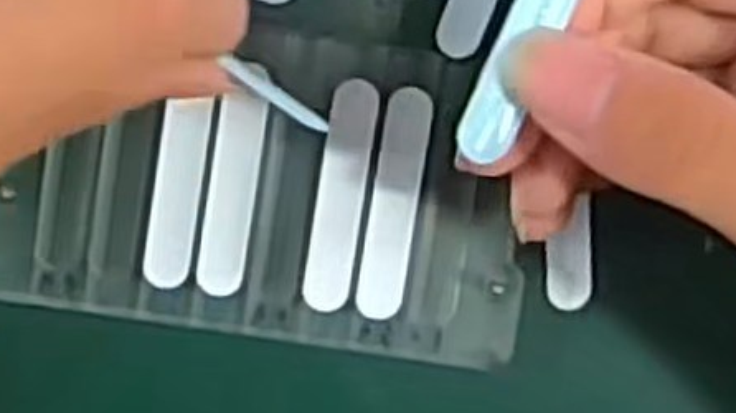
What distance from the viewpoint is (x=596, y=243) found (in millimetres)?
305

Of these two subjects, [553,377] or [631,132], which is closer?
[631,132]

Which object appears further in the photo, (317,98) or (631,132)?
(317,98)

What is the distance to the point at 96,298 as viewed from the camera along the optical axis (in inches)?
11.23

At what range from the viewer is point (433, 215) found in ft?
0.950

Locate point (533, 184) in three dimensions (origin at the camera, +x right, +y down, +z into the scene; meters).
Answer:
(0.031, -0.004, 0.244)

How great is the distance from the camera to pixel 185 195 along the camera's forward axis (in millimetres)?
283

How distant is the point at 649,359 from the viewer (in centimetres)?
30.9

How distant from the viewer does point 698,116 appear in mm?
213

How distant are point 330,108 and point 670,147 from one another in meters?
0.091

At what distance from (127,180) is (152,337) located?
4.1 centimetres

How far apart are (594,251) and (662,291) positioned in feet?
0.060

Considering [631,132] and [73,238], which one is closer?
[631,132]

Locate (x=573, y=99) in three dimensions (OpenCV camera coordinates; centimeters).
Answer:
(3.4, -1.8, 21.8)

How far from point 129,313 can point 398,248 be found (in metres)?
0.062

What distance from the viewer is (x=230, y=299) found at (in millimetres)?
287

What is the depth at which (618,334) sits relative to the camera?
30.8 cm

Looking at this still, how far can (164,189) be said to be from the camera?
0.927 feet

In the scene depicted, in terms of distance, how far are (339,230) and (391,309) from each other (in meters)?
0.021

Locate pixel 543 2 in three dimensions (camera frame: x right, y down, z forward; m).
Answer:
(0.029, -0.034, 0.222)

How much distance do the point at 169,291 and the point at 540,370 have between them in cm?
8.9
